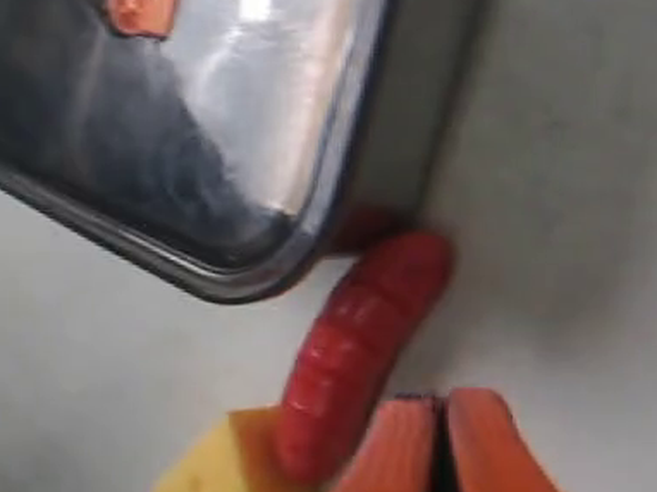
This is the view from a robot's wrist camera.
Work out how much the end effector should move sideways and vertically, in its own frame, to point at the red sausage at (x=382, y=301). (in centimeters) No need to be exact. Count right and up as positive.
-2, -4
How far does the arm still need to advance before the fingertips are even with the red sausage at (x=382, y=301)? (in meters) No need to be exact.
0.14
